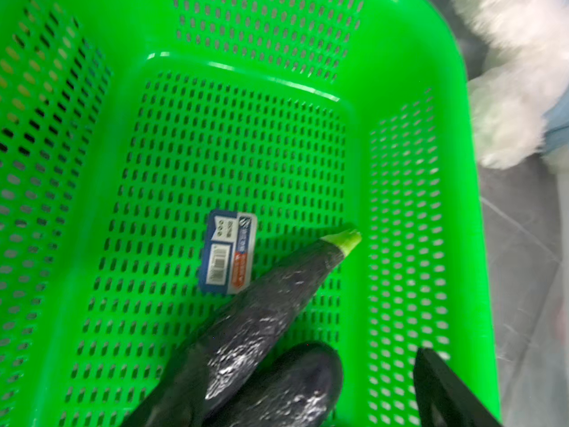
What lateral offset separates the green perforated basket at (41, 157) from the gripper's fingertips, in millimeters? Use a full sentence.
The side-to-side move that centers the gripper on the green perforated basket at (41, 157) is 152 mm left.
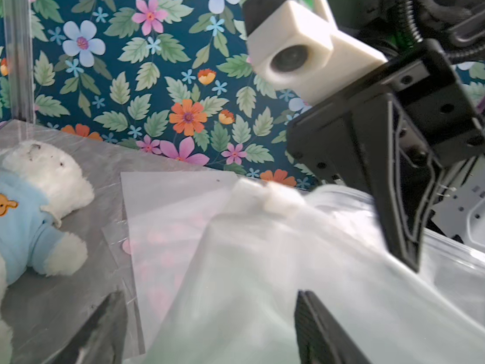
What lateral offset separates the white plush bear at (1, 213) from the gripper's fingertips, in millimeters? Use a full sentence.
The side-to-side move that centers the gripper on the white plush bear at (1, 213) is 240 mm left.
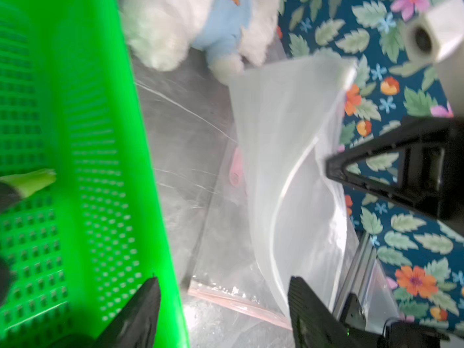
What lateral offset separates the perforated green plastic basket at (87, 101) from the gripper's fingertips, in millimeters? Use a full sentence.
The side-to-side move that centers the gripper on the perforated green plastic basket at (87, 101) is 110 mm left.
